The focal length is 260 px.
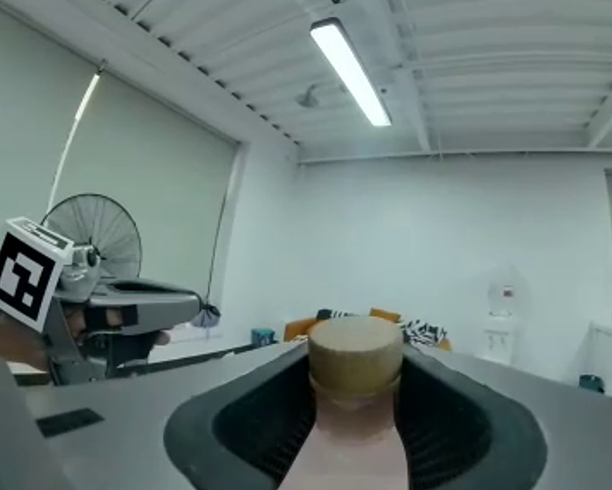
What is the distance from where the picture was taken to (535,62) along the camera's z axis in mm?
1263

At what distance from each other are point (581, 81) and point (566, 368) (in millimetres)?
2872

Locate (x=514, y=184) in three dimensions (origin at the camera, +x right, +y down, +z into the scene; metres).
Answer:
(2.371, -0.665, 2.334)

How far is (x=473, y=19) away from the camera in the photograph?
1151 mm

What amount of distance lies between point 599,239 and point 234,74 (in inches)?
168.60

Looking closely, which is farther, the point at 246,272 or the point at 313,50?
the point at 246,272

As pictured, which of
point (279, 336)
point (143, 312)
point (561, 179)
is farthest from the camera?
point (279, 336)

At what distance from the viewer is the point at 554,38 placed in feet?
3.218

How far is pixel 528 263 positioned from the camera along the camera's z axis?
2178 mm

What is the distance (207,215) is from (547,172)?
4.070m

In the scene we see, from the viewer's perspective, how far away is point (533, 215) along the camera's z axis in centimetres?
218.4

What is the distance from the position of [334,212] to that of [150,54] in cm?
280.5

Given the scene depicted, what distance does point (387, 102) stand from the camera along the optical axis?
7.780 ft

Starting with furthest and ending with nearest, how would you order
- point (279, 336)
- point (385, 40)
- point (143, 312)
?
1. point (279, 336)
2. point (385, 40)
3. point (143, 312)

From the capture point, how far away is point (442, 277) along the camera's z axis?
2.708m

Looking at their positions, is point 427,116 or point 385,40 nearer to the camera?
point 385,40

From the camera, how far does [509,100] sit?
178.6 cm

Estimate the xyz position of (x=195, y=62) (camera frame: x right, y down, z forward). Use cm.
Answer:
(-117.8, -176.6, 221.7)

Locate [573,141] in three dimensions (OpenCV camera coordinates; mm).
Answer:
(2900, -1104, 1804)

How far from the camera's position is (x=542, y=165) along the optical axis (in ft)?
7.064

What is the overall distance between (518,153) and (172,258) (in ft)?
13.670

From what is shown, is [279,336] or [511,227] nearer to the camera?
[511,227]

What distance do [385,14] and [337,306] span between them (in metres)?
3.149
